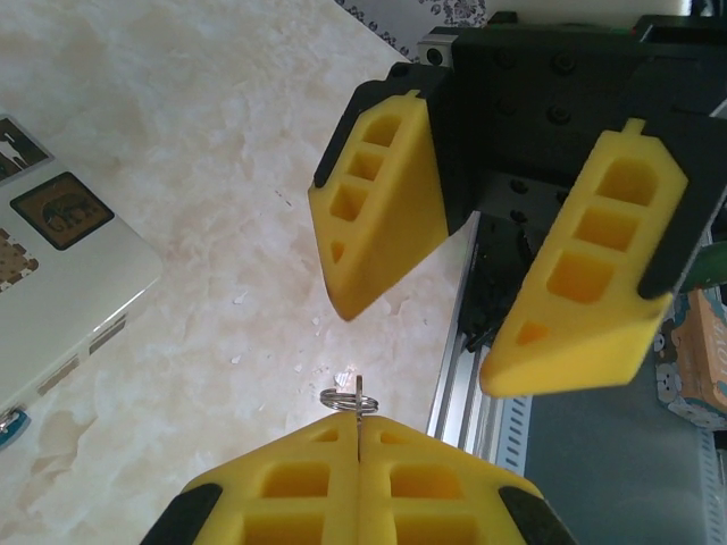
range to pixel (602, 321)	3 in.
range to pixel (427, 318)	19 in.
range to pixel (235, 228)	16 in.
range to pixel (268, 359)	15 in.
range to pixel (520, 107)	5 in.
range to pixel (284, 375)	15 in.
